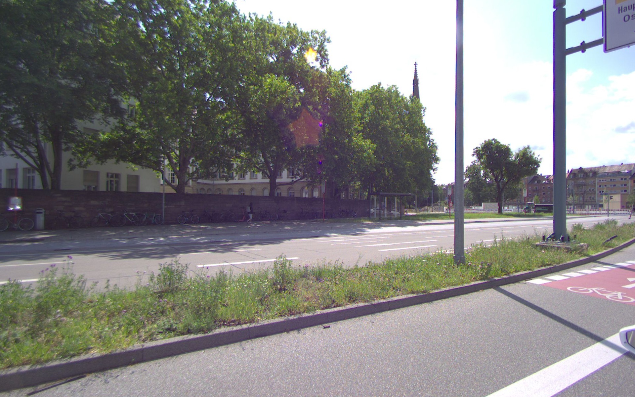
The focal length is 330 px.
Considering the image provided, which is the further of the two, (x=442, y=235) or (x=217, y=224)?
(x=217, y=224)

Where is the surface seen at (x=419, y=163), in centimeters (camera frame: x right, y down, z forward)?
(1520, -556, 4991)

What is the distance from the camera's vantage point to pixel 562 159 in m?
10.2

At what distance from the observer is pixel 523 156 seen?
47257 mm

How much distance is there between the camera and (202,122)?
20671 millimetres

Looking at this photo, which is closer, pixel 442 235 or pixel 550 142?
pixel 550 142

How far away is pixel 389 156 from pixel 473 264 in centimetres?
3380

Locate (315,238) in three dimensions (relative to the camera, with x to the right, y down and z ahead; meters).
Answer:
(-0.20, 1.76, 15.87)

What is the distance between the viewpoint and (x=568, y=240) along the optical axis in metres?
9.87

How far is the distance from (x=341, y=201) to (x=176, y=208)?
20.9 metres

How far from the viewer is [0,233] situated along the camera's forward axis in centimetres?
1579

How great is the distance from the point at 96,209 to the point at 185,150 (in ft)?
23.5

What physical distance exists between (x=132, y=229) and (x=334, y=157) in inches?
649

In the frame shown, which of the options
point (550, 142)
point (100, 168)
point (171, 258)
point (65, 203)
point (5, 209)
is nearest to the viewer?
point (171, 258)

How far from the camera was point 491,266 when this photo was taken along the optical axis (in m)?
6.36

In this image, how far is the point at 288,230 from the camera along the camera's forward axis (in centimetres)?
2054

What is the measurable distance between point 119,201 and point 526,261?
75.0 ft

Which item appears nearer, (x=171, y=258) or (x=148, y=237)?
(x=171, y=258)

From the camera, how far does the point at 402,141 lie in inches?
1628

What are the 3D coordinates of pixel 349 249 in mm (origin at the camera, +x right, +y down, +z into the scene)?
(996, 1590, 10972)

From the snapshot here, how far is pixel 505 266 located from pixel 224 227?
54.3ft

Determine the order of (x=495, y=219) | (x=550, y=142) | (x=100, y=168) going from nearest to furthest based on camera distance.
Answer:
(x=550, y=142)
(x=100, y=168)
(x=495, y=219)

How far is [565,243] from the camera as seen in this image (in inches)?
370
